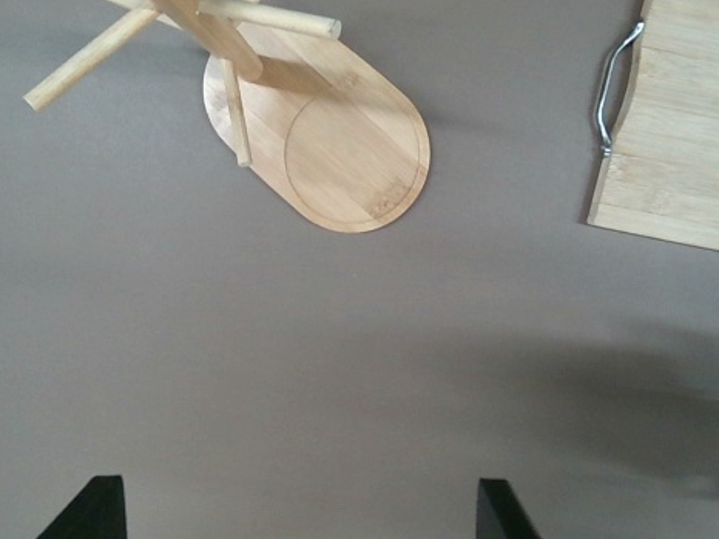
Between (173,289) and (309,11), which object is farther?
(173,289)

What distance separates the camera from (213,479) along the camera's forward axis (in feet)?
1.932

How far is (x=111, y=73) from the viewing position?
0.527 meters

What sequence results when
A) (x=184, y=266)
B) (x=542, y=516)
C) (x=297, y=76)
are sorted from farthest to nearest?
(x=542, y=516), (x=184, y=266), (x=297, y=76)

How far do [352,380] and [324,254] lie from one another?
12.6 cm

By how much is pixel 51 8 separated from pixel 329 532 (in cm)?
55.7

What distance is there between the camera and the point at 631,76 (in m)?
0.530

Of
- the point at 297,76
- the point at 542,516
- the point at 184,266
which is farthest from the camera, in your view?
the point at 542,516

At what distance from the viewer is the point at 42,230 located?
54.7 cm

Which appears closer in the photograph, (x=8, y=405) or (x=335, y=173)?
(x=335, y=173)

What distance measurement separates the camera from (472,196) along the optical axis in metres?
0.551

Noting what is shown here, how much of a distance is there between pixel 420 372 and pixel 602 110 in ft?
0.948

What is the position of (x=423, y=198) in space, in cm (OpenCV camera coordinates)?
(5.8, -6.5, 55.0)

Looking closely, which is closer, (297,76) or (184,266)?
(297,76)

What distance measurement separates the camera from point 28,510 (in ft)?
1.936

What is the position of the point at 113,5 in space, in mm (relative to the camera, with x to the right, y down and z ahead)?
(-215, -231, 518)

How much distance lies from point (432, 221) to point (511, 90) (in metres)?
0.134

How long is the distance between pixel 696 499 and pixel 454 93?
469 millimetres

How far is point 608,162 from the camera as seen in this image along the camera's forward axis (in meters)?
0.534

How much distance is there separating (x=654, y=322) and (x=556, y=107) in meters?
0.223

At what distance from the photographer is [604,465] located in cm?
59.5

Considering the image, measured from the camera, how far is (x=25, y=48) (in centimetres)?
52.2

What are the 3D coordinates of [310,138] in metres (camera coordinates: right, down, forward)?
(-0.043, -0.116, 0.530)
